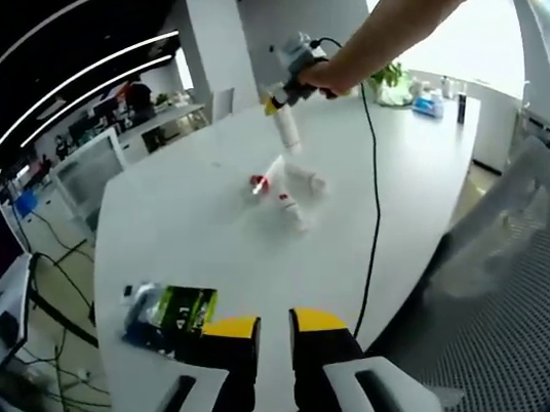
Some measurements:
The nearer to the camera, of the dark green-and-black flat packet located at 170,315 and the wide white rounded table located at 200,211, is the dark green-and-black flat packet.
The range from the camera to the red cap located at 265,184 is 44.3 centimeters.
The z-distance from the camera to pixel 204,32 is 203.1 centimeters.
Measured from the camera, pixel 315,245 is 31.5 centimeters away.
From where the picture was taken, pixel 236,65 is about 252.5 centimeters away.
